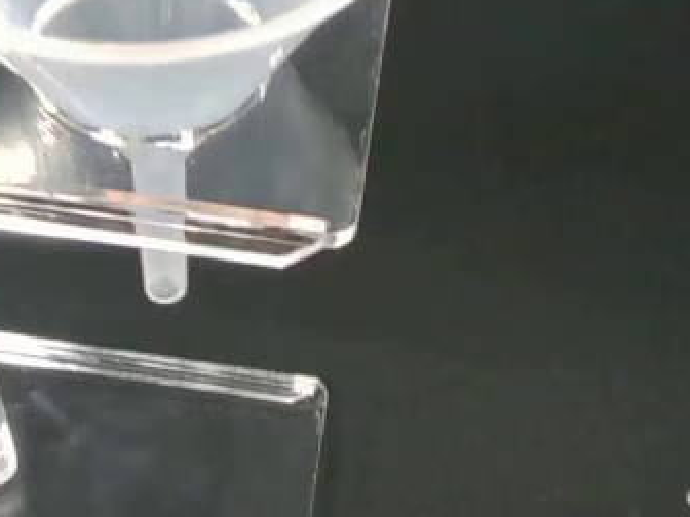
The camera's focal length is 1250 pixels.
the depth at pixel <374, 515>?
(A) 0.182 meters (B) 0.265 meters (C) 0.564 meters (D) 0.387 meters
D
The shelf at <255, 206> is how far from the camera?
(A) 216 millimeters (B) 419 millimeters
A
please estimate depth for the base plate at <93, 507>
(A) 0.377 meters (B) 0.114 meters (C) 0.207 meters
A
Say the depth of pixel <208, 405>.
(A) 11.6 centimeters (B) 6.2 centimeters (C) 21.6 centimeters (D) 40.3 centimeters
D
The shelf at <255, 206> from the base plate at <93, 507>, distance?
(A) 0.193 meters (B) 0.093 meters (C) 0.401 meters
A
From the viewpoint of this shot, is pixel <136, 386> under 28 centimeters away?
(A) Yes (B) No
B
